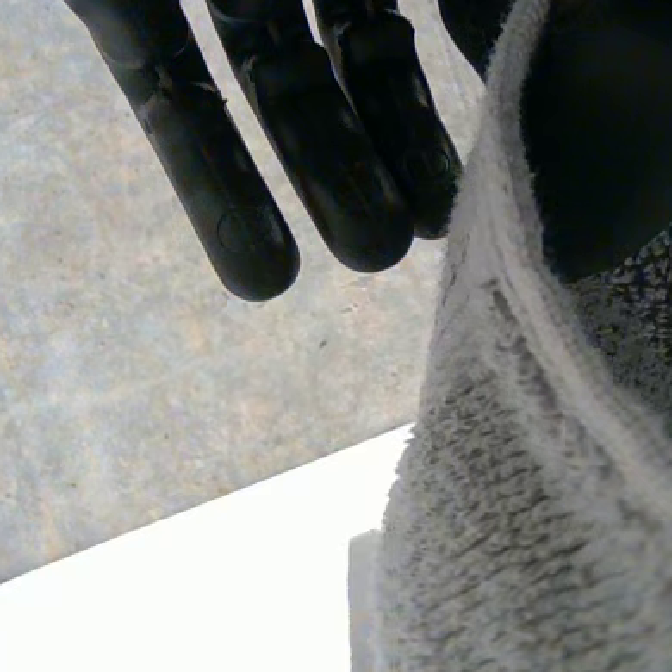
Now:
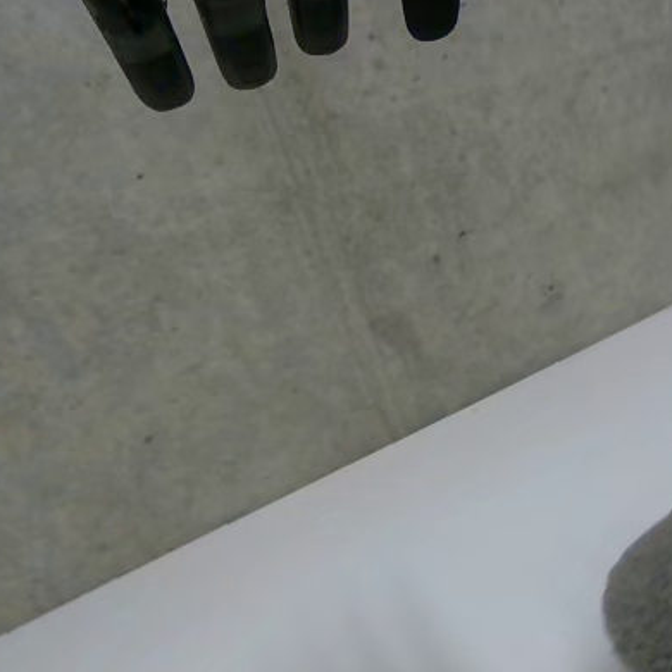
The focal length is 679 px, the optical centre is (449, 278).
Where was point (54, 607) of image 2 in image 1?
[234, 490]
